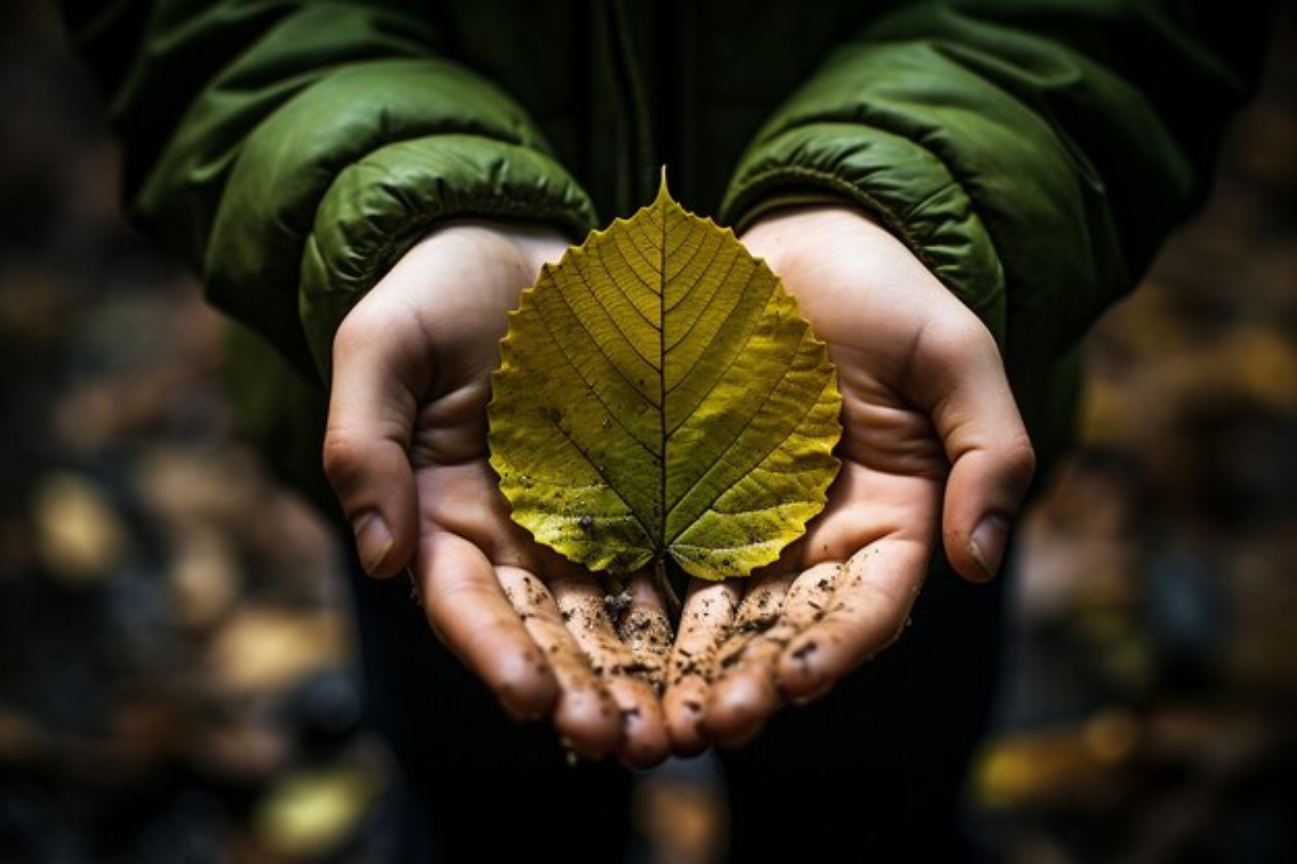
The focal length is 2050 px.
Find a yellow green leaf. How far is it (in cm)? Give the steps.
Location: (664, 402)
Opposite edges: (614, 224), (717, 577)
Apparent size = √((717 − 614)² + (577 − 224)²) = 368 px
Physical size ≈ 11.0 cm
Distance = focal length × physical size ÷ apparent size = 2050 × 11.0 ÷ 368 = 61.3 cm
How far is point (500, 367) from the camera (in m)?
0.61
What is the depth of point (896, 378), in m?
0.61
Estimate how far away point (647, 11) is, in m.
0.66
